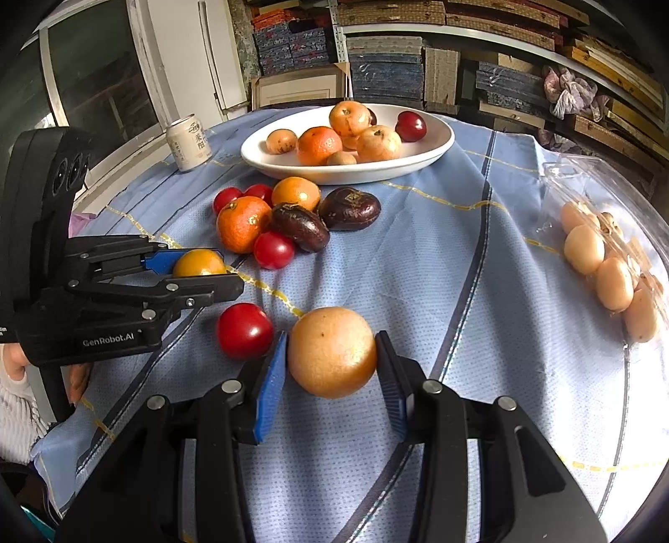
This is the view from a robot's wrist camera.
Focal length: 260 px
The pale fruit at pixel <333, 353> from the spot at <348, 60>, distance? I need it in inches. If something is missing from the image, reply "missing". Roughly 58.5 inches.
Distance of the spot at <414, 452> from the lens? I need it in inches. Roughly 3.6 inches.
